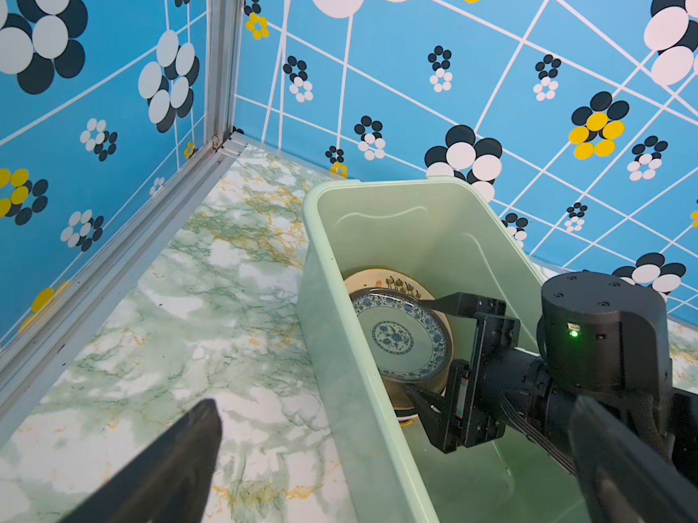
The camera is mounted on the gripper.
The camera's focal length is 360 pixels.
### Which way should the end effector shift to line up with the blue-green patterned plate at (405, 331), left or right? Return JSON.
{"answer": "right"}

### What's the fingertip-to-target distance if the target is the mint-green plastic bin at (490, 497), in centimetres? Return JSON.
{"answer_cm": 44.6}

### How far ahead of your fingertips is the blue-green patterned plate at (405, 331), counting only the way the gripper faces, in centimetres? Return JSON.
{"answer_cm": 30.1}

